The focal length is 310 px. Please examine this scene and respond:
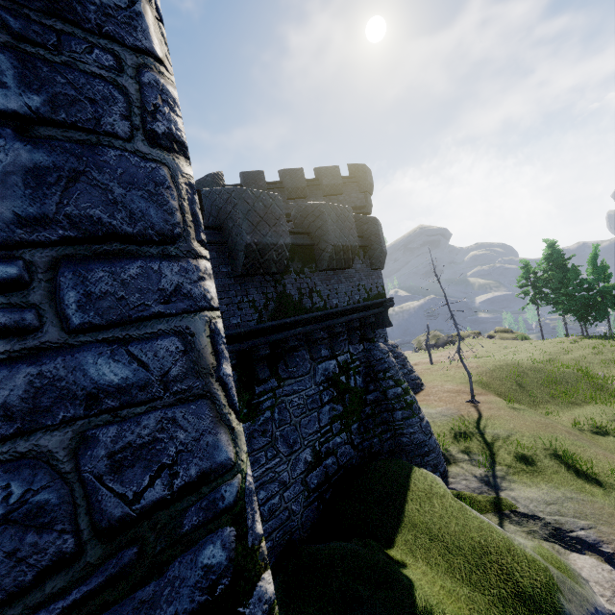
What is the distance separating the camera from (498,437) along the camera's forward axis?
12.7 meters

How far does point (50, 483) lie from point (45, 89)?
142cm

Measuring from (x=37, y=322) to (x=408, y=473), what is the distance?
10.2 metres

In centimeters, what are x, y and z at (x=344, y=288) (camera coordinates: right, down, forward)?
(121, -61, 1009)

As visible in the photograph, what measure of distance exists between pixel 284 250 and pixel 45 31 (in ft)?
20.9

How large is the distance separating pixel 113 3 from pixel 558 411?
22747 millimetres

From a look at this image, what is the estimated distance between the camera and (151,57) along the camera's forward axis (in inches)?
58.3

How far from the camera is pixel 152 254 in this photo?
135cm

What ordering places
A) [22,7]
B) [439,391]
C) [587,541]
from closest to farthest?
[22,7] → [587,541] → [439,391]

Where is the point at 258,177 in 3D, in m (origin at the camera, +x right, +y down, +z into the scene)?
(-2.96, -7.95, 18.77)

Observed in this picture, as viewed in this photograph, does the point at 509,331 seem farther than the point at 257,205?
Yes

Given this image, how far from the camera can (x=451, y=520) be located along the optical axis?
24.7ft

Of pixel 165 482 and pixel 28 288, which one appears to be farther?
pixel 165 482

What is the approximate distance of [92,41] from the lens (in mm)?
1301

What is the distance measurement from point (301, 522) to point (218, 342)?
859 cm

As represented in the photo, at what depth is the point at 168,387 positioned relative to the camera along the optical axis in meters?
1.32

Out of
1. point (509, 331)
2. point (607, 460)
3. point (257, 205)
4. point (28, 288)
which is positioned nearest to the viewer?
point (28, 288)

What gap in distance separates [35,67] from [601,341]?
3953cm

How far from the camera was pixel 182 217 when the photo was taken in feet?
4.84

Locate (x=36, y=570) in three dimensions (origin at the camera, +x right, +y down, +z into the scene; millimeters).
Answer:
(-851, 824, 964)

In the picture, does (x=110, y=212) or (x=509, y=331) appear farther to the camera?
(x=509, y=331)

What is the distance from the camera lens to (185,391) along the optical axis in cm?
137

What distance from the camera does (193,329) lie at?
1435 mm
